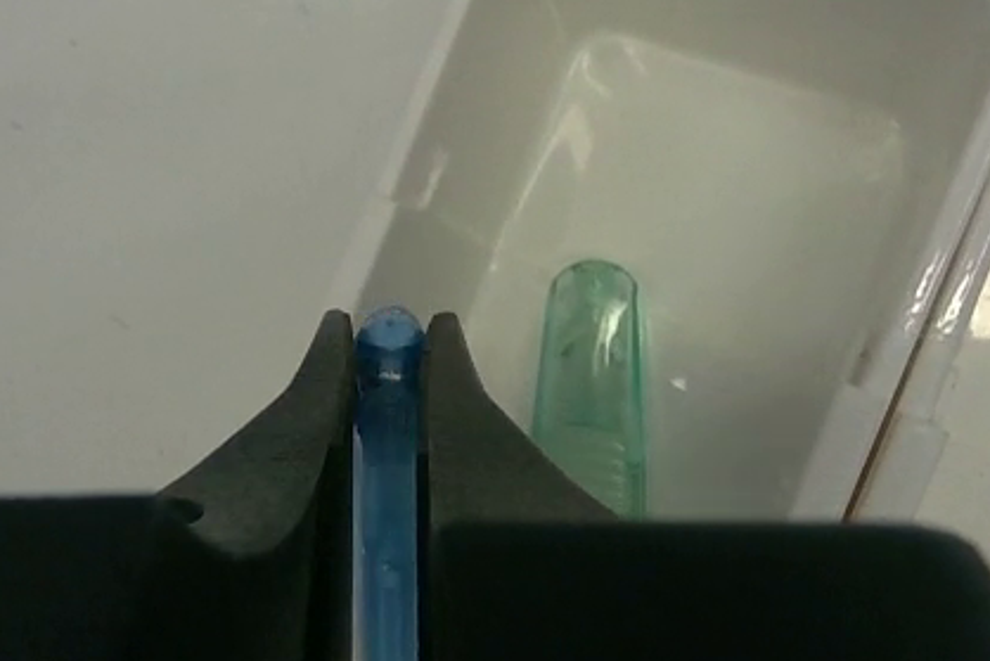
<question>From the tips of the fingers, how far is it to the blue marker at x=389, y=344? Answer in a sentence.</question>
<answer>The fingertips are 1.8 cm from the blue marker at x=389, y=344.</answer>
